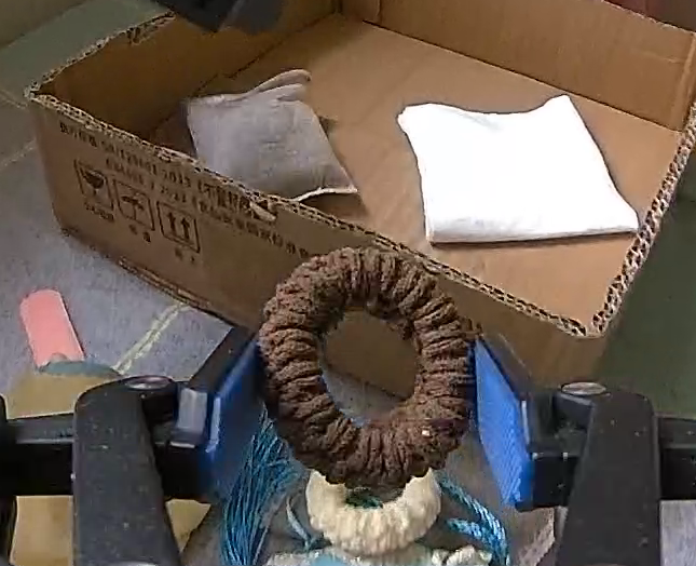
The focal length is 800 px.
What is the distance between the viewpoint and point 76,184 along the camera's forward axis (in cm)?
33.8

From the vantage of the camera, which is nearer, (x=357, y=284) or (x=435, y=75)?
(x=357, y=284)

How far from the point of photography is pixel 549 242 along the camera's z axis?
0.35 meters

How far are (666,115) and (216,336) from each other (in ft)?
0.92

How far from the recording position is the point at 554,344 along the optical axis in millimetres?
245

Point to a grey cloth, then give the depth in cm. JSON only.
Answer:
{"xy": [263, 144], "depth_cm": 36.7}

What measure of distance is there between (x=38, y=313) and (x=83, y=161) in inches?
2.79

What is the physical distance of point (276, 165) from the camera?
362 millimetres

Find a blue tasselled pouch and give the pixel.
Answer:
[258,489]

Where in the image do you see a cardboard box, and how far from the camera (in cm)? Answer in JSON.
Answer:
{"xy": [290, 214], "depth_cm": 27.2}

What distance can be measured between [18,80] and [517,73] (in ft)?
1.02

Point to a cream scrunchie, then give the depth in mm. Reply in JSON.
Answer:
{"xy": [366, 516], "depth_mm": 236}

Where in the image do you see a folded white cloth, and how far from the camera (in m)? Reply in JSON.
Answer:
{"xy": [512, 171], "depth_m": 0.378}

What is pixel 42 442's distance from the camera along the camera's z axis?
0.300 ft

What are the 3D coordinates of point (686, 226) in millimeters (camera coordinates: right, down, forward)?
(174, -26, 388)

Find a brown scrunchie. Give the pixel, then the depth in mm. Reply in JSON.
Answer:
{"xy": [360, 365], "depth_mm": 309}

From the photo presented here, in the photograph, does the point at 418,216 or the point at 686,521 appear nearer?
the point at 686,521

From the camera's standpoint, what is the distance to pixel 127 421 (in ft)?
0.31

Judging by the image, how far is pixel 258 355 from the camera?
13.5 cm

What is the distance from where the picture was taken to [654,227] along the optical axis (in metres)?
0.28

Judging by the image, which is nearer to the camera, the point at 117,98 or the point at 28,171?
the point at 117,98

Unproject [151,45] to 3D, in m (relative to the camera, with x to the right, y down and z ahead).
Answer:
(-0.098, -0.115, 0.376)

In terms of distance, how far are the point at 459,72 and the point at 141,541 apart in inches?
16.92
